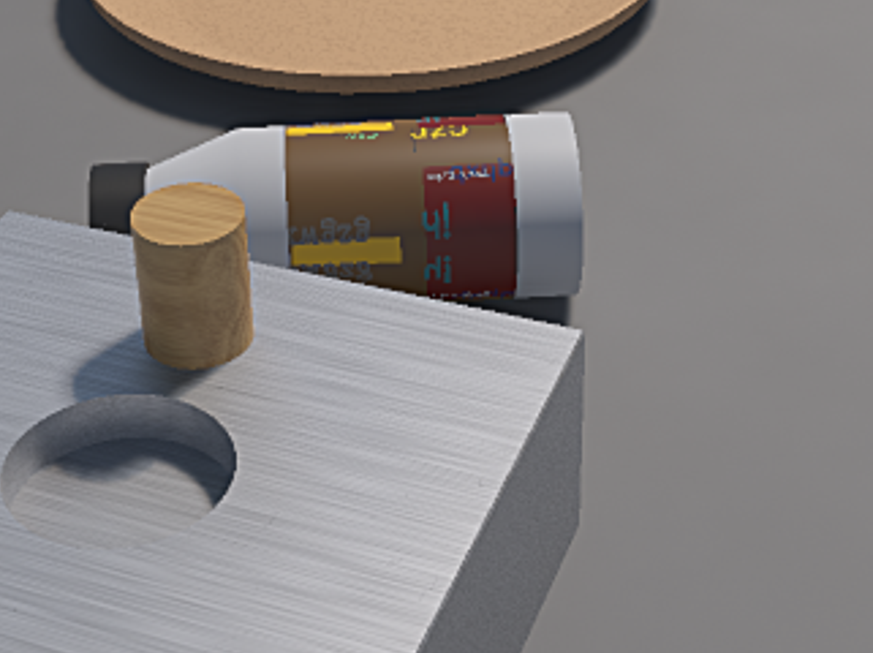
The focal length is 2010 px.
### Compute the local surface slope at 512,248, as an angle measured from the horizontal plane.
About 84°

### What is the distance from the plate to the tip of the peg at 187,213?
About 2.8 cm

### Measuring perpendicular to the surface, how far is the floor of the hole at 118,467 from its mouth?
About 1.0 cm

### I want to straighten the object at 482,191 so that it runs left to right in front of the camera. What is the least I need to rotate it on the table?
About 4°

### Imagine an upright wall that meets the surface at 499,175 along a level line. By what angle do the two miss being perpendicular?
About 37°

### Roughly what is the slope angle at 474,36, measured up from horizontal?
About 0°

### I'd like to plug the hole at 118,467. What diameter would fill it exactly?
About 4.2 cm

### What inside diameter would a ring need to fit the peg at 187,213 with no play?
About 2.2 cm

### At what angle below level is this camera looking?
About 36°

